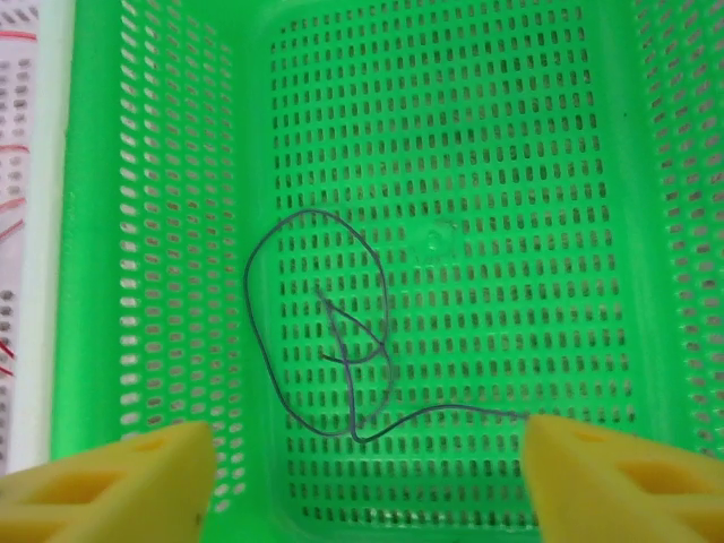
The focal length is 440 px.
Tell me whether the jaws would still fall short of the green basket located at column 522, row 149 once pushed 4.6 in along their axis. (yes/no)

Yes.

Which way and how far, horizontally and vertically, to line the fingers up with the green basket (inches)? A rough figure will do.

Right 3 in; up 1 in.

